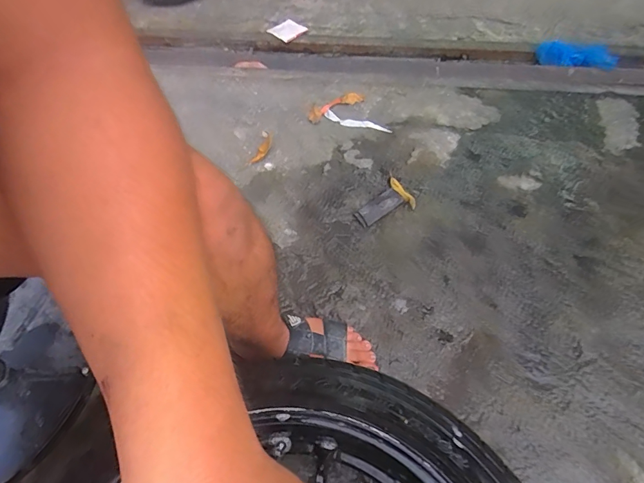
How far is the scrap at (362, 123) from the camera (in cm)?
103.2
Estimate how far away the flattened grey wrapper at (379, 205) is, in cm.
86.8
